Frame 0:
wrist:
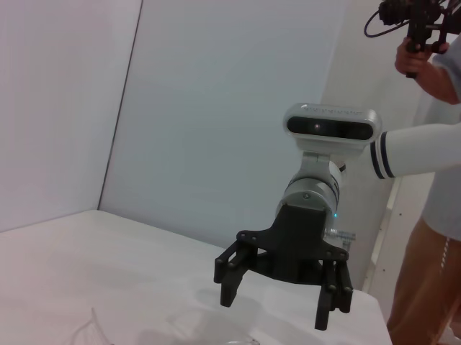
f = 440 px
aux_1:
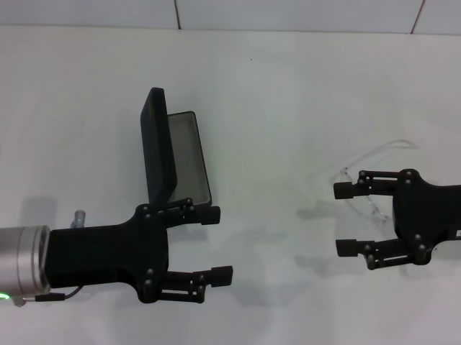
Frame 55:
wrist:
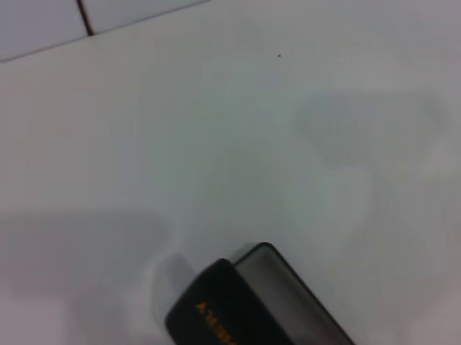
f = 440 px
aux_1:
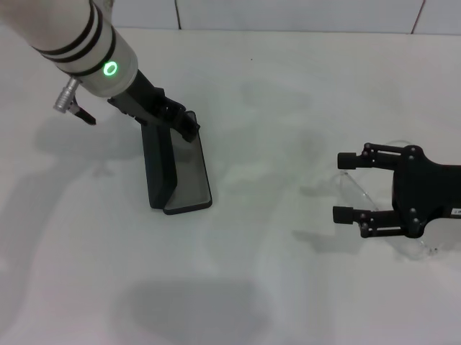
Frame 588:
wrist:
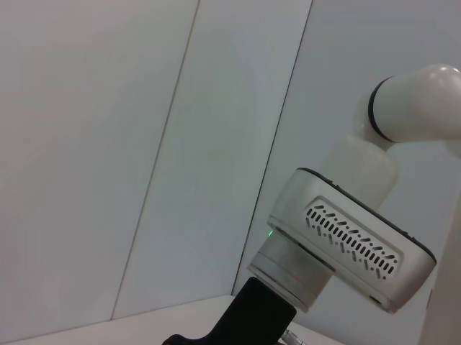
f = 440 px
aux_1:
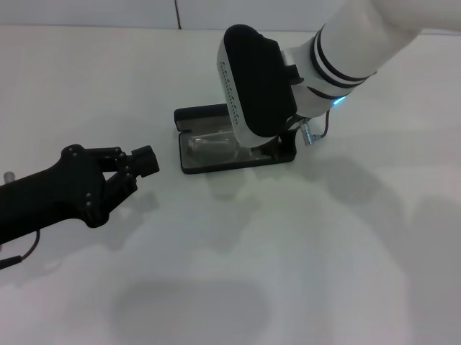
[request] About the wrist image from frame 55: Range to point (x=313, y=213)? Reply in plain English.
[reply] Approximately 29.5 centimeters.
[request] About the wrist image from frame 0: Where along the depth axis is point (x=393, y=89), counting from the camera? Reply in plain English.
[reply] It's about 178.8 centimeters away.
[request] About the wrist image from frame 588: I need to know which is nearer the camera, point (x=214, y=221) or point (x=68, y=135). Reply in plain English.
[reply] Point (x=68, y=135) is nearer the lens.
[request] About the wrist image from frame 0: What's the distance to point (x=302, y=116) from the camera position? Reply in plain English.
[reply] About 41.8 centimeters.
